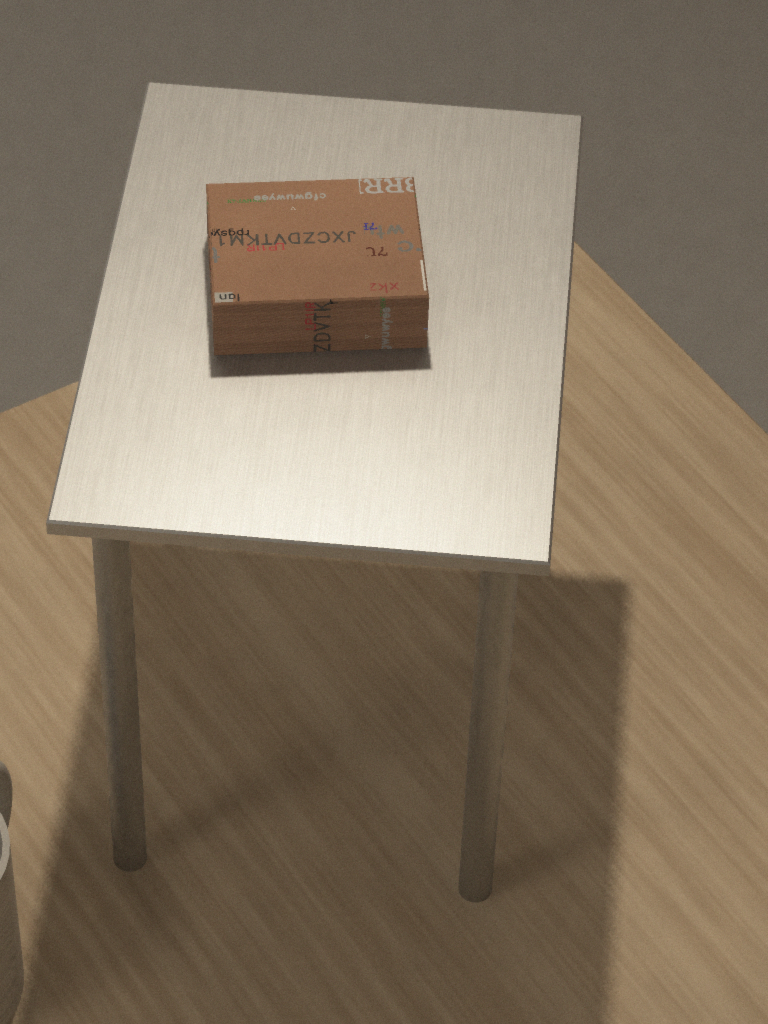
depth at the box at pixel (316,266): 1.2 meters
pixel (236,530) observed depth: 1.1 meters
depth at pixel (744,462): 1.5 meters
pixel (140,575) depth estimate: 1.4 meters
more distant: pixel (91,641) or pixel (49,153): pixel (49,153)
